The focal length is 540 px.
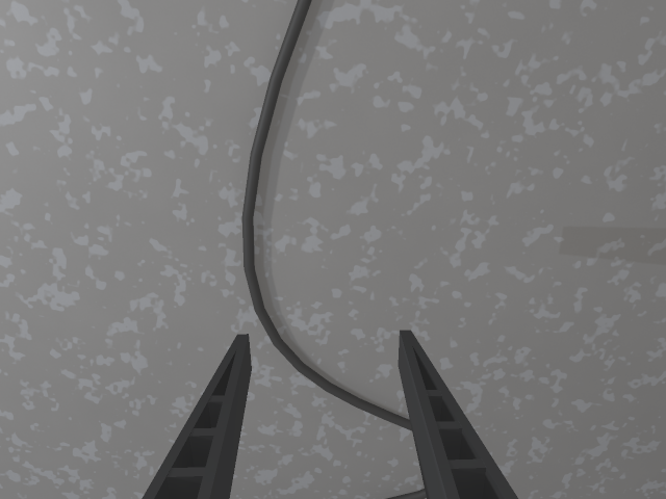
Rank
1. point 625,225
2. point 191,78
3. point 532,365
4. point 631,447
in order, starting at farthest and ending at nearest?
point 631,447, point 532,365, point 625,225, point 191,78

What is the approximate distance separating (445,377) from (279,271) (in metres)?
0.11

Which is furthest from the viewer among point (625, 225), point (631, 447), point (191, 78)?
point (631, 447)

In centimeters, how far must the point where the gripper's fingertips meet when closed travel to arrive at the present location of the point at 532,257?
14.3

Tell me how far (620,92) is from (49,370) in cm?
30.6

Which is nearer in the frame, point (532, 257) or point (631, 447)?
point (532, 257)

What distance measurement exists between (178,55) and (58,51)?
0.05 meters

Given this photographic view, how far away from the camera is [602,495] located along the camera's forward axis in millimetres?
318

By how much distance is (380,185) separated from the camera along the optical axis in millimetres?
242

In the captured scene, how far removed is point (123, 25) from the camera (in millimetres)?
216

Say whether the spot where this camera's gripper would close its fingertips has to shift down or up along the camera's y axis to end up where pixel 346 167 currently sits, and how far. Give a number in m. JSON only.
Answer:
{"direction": "up", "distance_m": 0.065}

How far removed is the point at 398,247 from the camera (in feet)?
0.83

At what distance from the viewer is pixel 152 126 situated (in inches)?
9.13

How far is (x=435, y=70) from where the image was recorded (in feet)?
0.73

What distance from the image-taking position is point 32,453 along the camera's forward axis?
30.8 centimetres

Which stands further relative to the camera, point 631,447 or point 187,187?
point 631,447

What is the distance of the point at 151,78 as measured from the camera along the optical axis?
224mm

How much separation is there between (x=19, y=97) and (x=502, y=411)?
28.0 cm

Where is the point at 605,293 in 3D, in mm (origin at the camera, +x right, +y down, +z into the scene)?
(133, 22, 264)

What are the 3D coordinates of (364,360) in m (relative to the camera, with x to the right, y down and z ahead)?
(0.017, 0.058, 0.280)

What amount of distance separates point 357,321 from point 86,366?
0.14 meters

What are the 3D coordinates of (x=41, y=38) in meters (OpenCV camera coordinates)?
(-0.118, -0.086, 0.218)

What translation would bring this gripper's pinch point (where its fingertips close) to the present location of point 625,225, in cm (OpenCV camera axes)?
(13.8, -4.0, 9.4)

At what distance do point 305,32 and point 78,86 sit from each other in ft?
0.32

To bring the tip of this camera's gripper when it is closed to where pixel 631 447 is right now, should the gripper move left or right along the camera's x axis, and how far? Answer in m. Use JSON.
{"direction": "right", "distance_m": 0.171}

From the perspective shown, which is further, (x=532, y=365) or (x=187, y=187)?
(x=532, y=365)

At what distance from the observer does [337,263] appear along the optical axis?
0.26 metres
